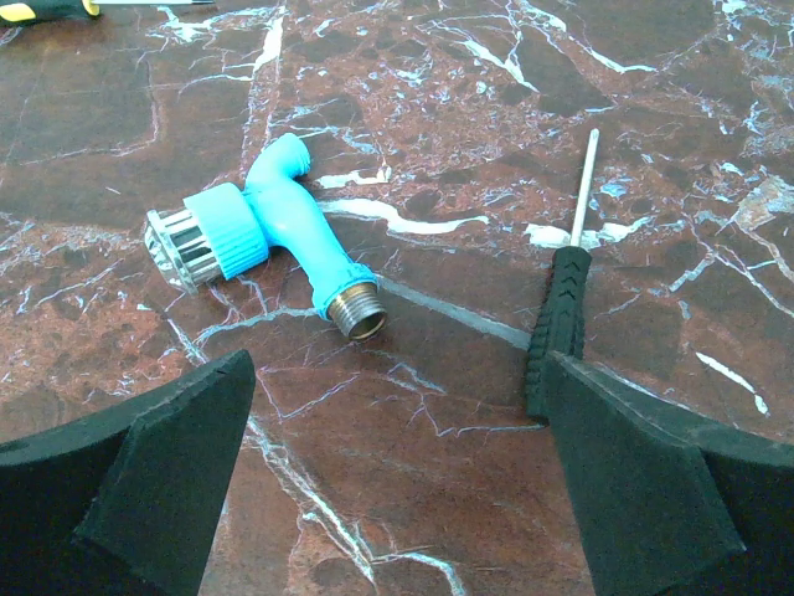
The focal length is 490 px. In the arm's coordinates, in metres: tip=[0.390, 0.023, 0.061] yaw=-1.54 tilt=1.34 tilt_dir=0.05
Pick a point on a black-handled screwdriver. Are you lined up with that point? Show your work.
Black-handled screwdriver: pixel (557, 328)
Where the gripper would land if lowered vertically: (394, 403)
Gap right in the picture ≈ 0.065 m
Gap up in the picture ≈ 0.025 m
Picture right, in the arm's axes = (cos(yaw), sin(yaw)) = (cos(-1.54), sin(-1.54)) = (0.031, -1.000)
Picture up, in the arm's axes = (-sin(yaw), cos(yaw)) = (1.000, 0.031)
Move = gap right × picture right + gap up × picture up = 0.065 × (0.031, -1.000) + 0.025 × (1.000, 0.031) = (0.027, -0.064) m
Goal = tip + move = (0.390, 0.023) + (0.027, -0.064) = (0.417, -0.041) m
Distance to move = √(0.027² + (-0.064)²) = 0.069 m
Lined up (within 0.02 m)? 0.069 ≥ 0.02, so no
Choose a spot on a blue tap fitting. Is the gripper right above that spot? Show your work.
Blue tap fitting: pixel (292, 229)
Where the gripper would land if lowered vertically: (394, 403)
Gap right in the picture ≈ -0.042 m
Gap up in the picture ≈ 0.067 m
Picture right, in the arm's axes = (cos(yaw), sin(yaw)) = (cos(-1.54), sin(-1.54)) = (0.031, -1.000)
Picture up, in the arm's axes = (-sin(yaw), cos(yaw)) = (1.000, 0.031)
Move = gap right × picture right + gap up × picture up = -0.042 × (0.031, -1.000) + 0.067 × (1.000, 0.031) = (0.066, 0.044) m
Goal = tip + move = (0.390, 0.023) + (0.066, 0.044) = (0.456, 0.067) m
Distance to move = √(0.066² + 0.044²) = 0.079 m
Lined up (within 0.02 m)? 0.079 ≥ 0.02, so no
